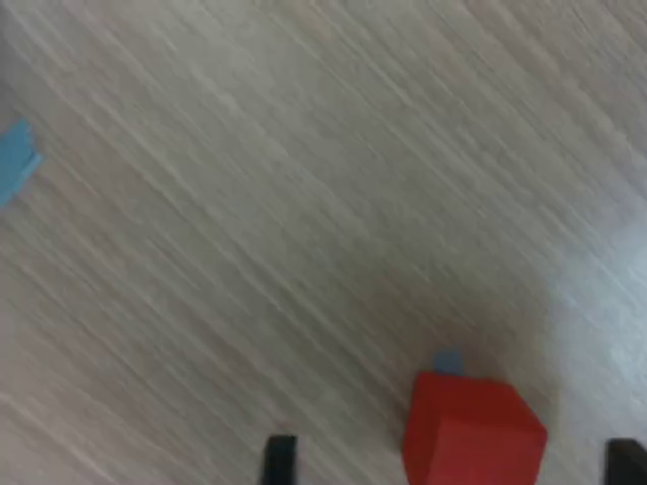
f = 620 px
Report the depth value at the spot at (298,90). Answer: 15.0 centimetres, roughly.
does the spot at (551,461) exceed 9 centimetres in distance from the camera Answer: yes
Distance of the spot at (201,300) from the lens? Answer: Depth: 15.9 centimetres.
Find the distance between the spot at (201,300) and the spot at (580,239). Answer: 9.8 centimetres
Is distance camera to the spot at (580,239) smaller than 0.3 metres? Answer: yes
